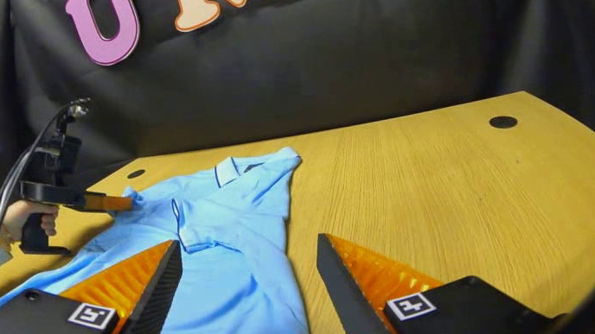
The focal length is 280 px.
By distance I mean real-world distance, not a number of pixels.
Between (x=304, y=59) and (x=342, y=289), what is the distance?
1.750ft

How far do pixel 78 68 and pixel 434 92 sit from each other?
0.973m

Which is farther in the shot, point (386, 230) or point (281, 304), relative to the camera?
point (386, 230)

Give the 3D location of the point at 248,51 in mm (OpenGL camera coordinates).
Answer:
(-100, 284, -545)

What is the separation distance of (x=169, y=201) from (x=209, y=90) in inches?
12.60

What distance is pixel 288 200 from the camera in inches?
15.02

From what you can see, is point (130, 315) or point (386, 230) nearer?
point (130, 315)

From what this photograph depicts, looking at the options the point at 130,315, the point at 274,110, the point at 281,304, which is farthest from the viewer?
the point at 274,110

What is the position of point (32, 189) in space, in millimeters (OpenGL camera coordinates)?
(-318, -52, -224)

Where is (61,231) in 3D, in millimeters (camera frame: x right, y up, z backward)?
(-441, -173, -384)

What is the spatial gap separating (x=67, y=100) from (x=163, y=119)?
39.6 centimetres

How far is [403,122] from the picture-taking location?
21.02 inches

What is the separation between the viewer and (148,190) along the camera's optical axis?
0.516 m

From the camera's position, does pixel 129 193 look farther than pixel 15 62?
No

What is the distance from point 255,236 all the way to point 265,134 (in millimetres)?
392

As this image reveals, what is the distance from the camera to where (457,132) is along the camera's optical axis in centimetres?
43.4

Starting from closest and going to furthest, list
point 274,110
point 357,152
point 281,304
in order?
point 281,304, point 357,152, point 274,110

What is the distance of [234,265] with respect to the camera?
0.933ft

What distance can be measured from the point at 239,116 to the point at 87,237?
45.5cm

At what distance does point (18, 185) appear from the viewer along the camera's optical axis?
0.709 feet

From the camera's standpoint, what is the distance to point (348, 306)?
105 millimetres

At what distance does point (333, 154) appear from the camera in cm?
48.9

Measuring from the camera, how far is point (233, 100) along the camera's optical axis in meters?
0.616
